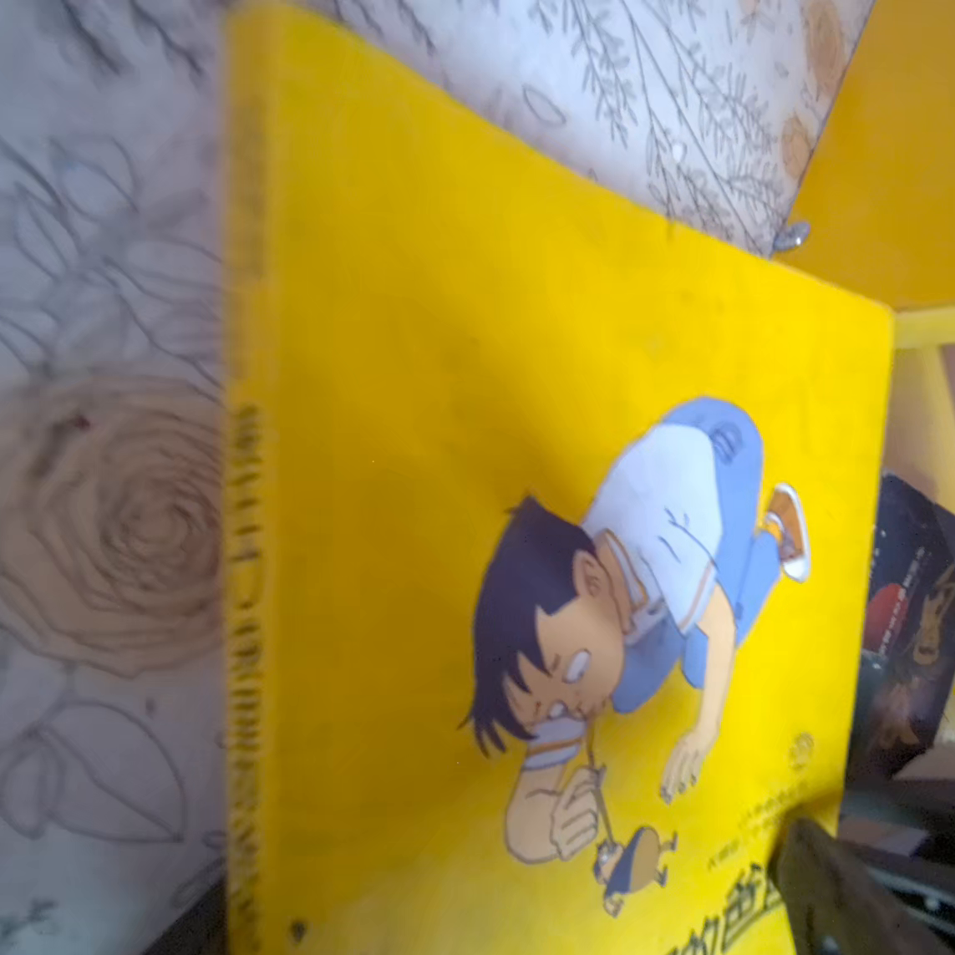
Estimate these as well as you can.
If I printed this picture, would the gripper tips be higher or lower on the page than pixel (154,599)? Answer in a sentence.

In the picture, the gripper tips appear lower than pixel (154,599).

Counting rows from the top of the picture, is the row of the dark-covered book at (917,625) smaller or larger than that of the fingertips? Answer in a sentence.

The row number is smaller for the dark-covered book at (917,625).

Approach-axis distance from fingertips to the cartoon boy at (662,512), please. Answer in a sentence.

The fingertips would come level with the cartoon boy at (662,512) after a forward move of 3.4cm.

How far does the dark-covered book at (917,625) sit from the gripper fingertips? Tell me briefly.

The dark-covered book at (917,625) lies roughly 22.5cm from the fingertips.

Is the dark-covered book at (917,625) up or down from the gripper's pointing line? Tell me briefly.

Go down.

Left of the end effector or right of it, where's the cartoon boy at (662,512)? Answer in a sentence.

To line up with the cartoon boy at (662,512), the gripper must shift right.

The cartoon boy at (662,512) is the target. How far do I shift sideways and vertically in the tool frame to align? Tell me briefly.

Shift 2.2cm right and 4.3cm up.

